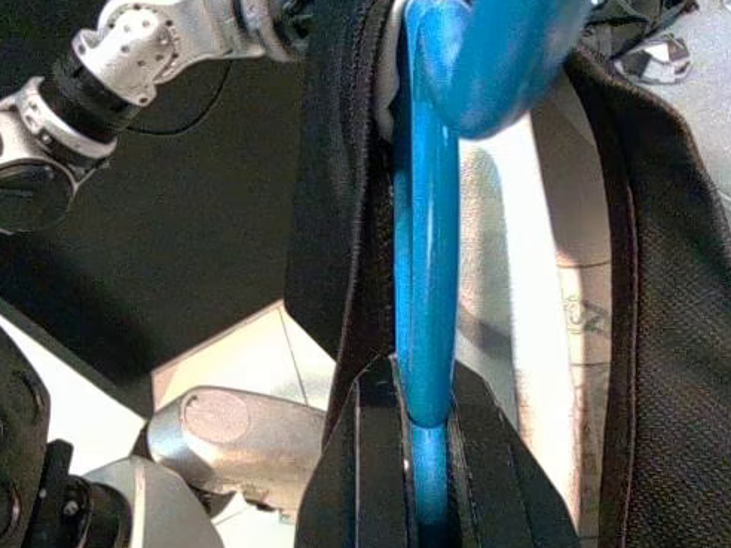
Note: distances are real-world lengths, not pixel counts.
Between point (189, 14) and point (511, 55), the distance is 35.8 cm.
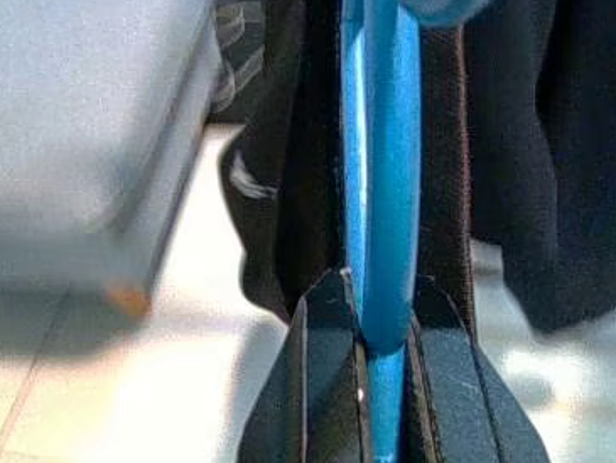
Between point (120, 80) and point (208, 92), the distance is 27.2 cm.
